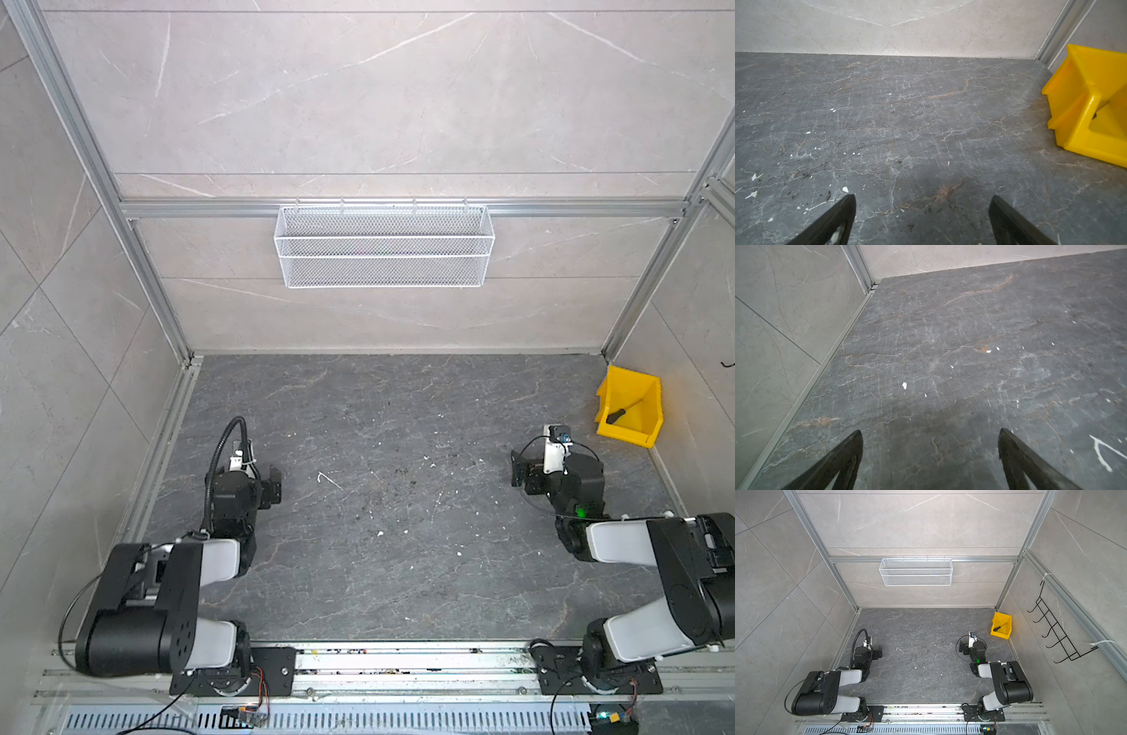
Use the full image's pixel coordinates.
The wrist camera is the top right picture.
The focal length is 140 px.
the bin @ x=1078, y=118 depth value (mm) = 164
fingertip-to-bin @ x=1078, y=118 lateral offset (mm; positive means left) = -189
